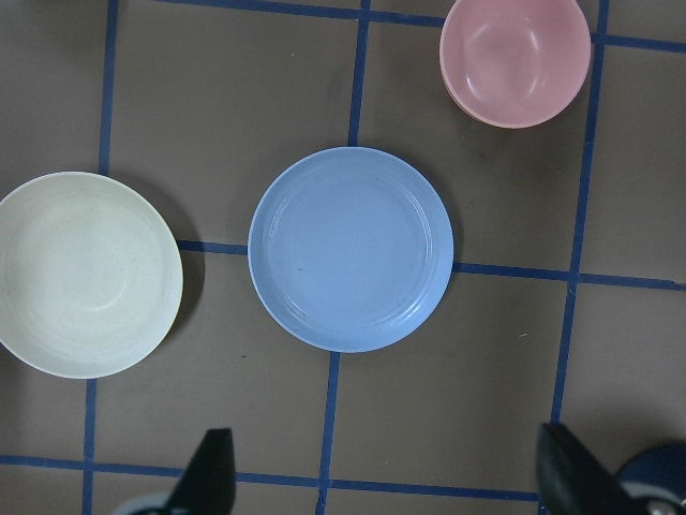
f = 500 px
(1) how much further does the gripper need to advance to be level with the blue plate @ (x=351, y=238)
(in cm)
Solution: 35.1 cm
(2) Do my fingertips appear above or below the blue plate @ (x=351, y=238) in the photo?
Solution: Below
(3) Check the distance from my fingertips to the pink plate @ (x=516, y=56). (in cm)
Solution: 44.3 cm
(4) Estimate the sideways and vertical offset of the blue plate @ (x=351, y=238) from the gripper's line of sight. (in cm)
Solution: Left 0.7 cm, up 3.8 cm
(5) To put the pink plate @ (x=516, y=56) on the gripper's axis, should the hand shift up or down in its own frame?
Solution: Up
